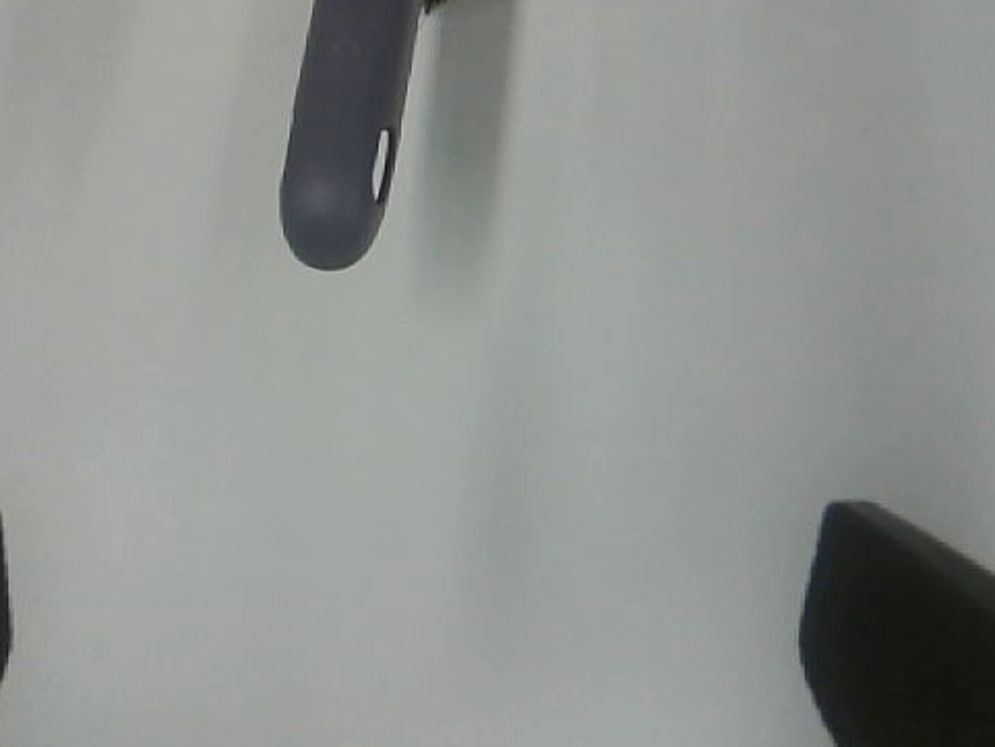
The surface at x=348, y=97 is 0.134 m above the table.
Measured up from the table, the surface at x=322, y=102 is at 0.134 m.
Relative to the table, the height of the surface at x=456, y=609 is 0.000 m.
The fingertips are 0.261 m off the table.
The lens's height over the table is 0.385 m.
